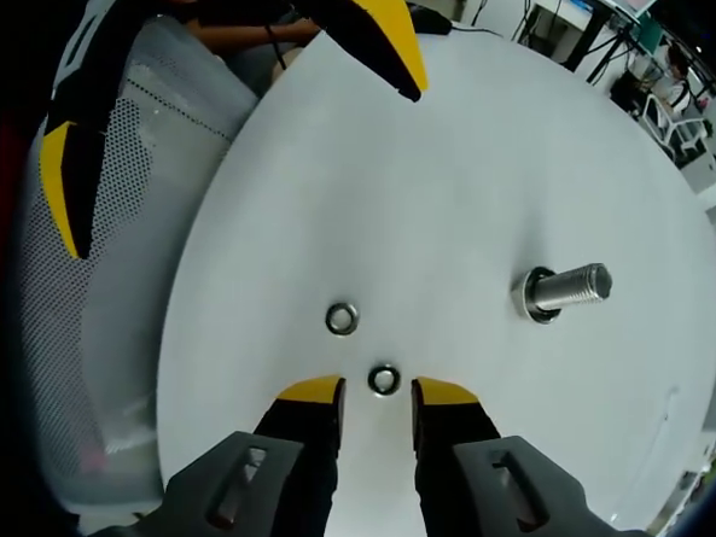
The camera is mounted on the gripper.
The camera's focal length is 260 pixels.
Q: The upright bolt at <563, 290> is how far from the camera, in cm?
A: Around 9.8 cm.
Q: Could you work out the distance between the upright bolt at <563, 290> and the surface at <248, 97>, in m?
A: It's about 0.277 m.
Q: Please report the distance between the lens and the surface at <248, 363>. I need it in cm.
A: Maybe 14.1 cm.
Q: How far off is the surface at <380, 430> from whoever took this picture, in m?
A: It's 0.129 m away.
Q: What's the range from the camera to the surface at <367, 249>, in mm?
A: The depth is 152 mm.
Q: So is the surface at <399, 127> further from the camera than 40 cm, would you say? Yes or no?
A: no
